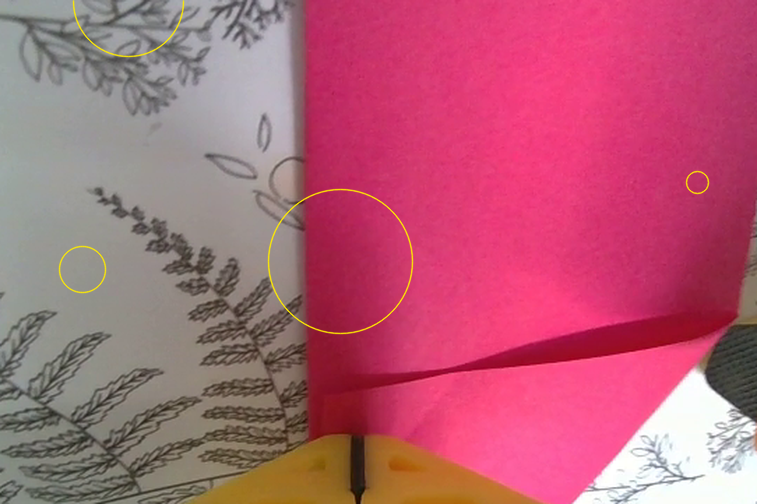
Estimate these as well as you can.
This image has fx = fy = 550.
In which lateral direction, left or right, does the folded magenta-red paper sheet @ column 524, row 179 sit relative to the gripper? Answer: right
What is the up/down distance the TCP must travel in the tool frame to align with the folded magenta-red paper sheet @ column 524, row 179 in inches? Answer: 1.7 in up
